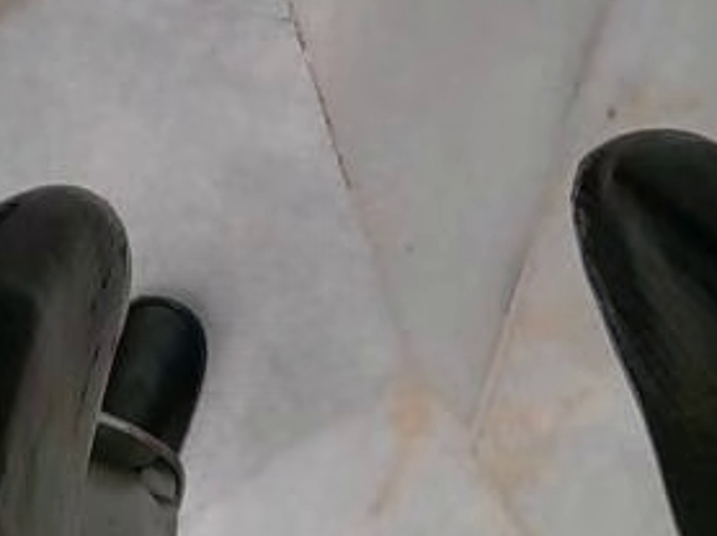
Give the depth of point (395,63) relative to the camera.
About 0.635 meters
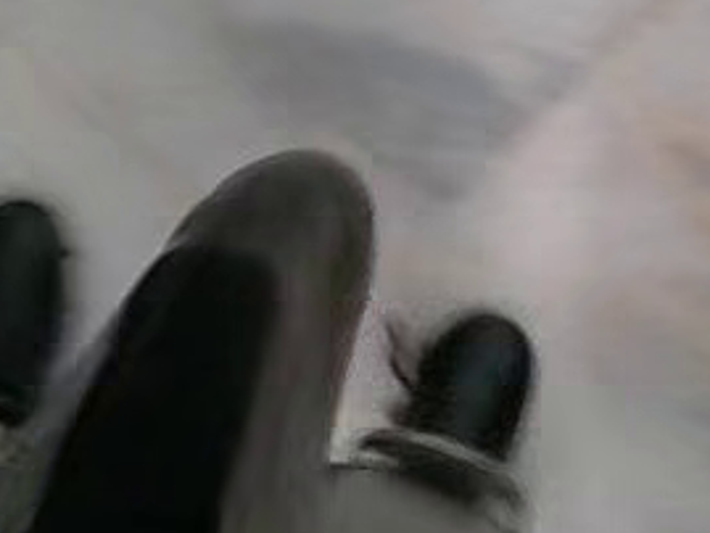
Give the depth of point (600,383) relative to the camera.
About 0.649 meters
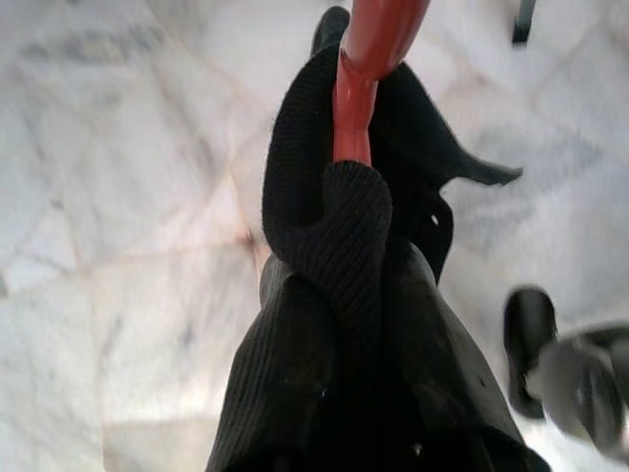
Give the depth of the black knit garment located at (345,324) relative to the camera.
About 0.062 meters
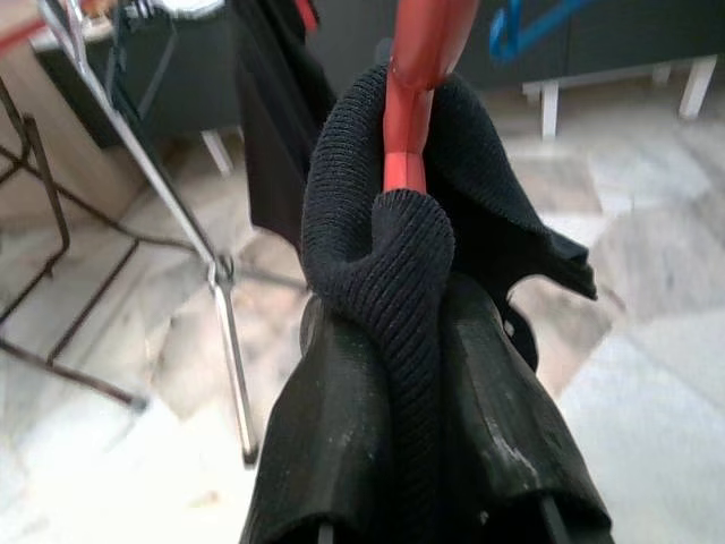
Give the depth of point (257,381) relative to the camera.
About 1.016 meters
